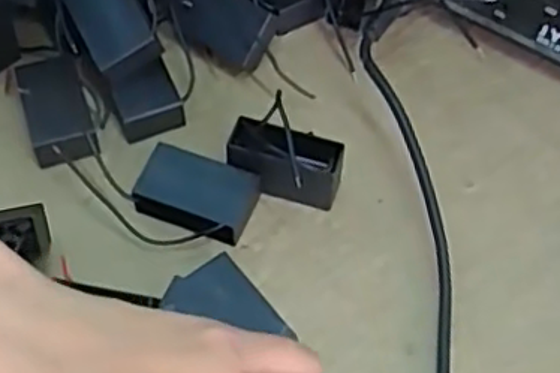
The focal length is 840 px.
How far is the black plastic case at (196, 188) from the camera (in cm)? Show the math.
Edge pixels: (140, 173), (252, 213)
Physical span ~ 5.2 cm
Span in pixels = sqrt((252 - 140)**2 + (213 - 173)**2) = 119 px
Distance from the camera = focal length * physical span / span in pixels = 840 * 5.2 / 119 = 36.7 cm
